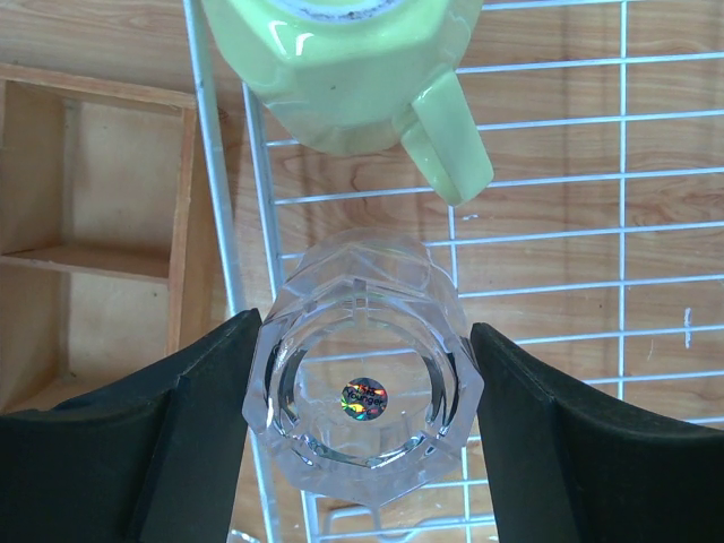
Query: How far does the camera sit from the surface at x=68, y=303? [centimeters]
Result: I'd estimate 26 centimeters.
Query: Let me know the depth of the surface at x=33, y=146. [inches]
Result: Approximately 9 inches.
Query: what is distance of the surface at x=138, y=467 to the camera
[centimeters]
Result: About 7 centimeters from the camera.
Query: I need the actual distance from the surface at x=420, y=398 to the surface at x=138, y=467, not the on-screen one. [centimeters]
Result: ~7 centimeters
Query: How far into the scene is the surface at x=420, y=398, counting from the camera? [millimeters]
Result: Approximately 124 millimeters.
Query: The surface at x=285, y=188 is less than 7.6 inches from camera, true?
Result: no
